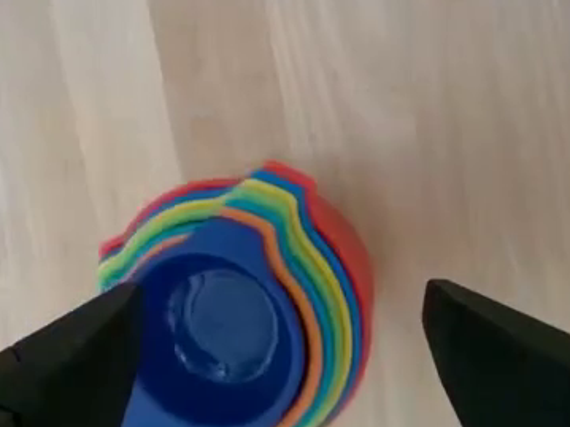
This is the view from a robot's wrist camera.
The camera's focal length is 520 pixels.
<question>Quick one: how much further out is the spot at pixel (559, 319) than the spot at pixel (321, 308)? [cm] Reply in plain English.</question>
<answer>Something like 4.0 cm.</answer>
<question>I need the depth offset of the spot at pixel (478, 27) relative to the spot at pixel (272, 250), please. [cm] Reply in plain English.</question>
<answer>About 3.6 cm further away.</answer>
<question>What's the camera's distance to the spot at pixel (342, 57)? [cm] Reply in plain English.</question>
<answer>Close to 18.8 cm.</answer>
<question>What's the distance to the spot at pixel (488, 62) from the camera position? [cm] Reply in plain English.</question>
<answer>About 17.6 cm.</answer>
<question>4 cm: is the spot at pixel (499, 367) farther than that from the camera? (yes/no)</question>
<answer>Yes</answer>
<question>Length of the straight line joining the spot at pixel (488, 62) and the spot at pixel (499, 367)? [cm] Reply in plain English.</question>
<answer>Close to 12.3 cm.</answer>
